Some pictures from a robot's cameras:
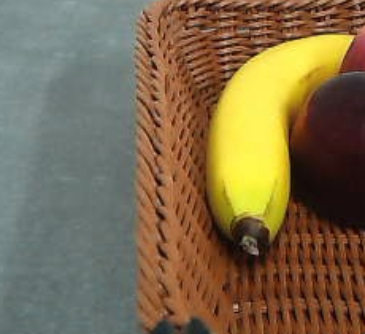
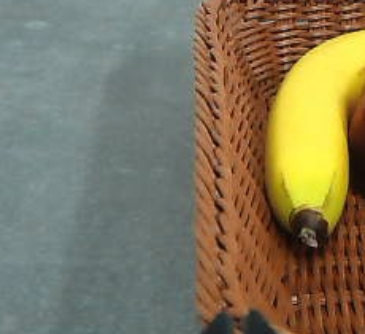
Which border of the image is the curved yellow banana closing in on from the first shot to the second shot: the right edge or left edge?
right edge
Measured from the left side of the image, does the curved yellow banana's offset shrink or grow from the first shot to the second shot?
grow
